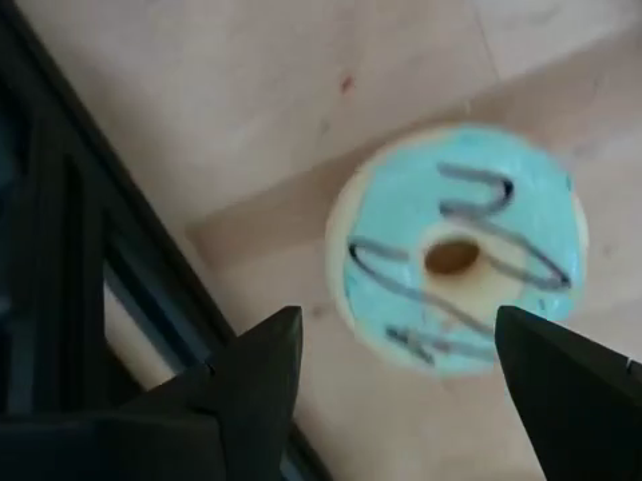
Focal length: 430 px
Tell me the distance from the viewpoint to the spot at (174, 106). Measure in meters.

0.158

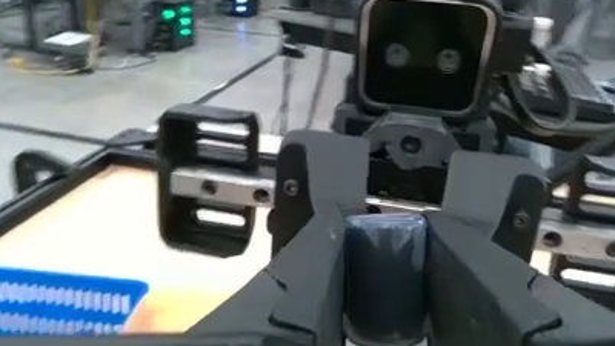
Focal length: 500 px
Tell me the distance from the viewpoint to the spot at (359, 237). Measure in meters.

0.100

